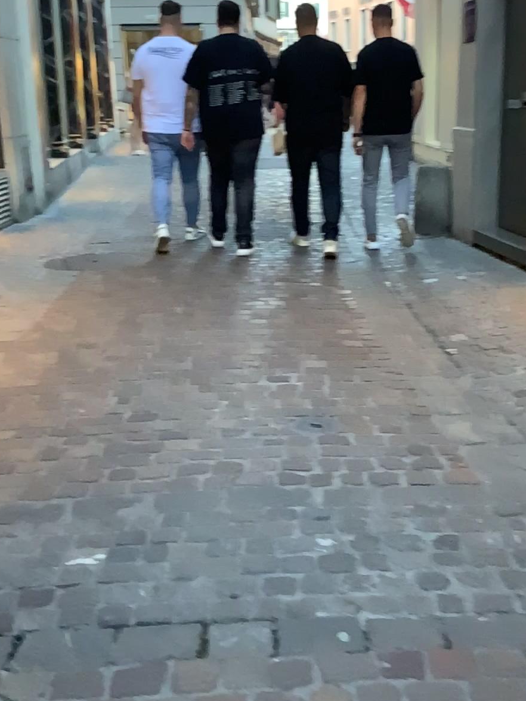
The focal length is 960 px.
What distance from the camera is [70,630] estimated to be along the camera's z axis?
2.28 m

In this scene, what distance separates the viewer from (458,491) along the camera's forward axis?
9.80 feet

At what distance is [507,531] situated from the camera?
270cm

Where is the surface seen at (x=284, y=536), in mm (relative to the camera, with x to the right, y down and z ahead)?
(62, 528, 2723)

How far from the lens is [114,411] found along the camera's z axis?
150 inches

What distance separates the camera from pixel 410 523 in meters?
2.79

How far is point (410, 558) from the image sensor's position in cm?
258

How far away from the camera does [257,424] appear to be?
11.9 feet

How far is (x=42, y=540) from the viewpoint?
9.01 feet

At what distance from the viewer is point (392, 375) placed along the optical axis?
164 inches
